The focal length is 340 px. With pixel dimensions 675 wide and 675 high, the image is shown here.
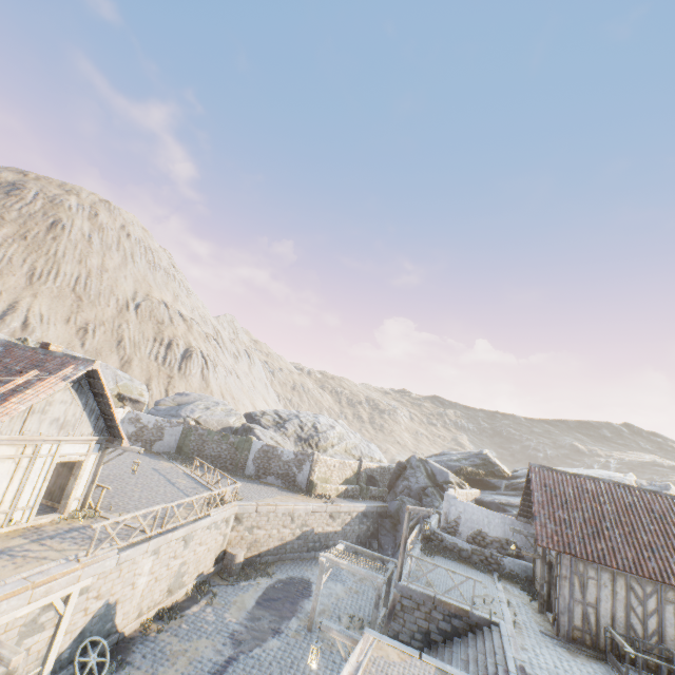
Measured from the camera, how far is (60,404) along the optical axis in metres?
12.3

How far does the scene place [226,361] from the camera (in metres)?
75.4

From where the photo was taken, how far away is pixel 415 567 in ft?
53.9

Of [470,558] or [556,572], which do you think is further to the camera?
[470,558]

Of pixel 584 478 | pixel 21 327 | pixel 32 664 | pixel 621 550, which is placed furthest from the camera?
pixel 21 327

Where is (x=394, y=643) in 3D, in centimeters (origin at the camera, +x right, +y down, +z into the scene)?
(170, 904, 996)

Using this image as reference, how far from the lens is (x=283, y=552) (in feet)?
72.2

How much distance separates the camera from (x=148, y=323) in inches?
2515

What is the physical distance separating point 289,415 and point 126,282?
171 feet

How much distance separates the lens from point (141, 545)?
40.7 feet

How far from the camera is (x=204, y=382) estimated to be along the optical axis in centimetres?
5956

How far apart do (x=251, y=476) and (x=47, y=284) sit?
2013 inches

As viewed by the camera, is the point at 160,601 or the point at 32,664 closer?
the point at 32,664

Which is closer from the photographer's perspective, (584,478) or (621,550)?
(621,550)

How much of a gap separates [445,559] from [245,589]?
10895mm

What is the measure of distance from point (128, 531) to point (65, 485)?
356cm

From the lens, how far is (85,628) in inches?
420

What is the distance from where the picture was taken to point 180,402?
37.1 meters

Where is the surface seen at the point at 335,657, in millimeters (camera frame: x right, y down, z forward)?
(-65, 13152, 13867)

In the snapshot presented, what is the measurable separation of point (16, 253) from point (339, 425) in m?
58.7

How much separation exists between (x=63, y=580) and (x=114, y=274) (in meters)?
72.7

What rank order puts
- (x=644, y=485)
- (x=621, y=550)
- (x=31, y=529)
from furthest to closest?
(x=644, y=485), (x=621, y=550), (x=31, y=529)

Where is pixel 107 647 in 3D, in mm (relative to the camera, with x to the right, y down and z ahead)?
(-7575, 10175, 11094)
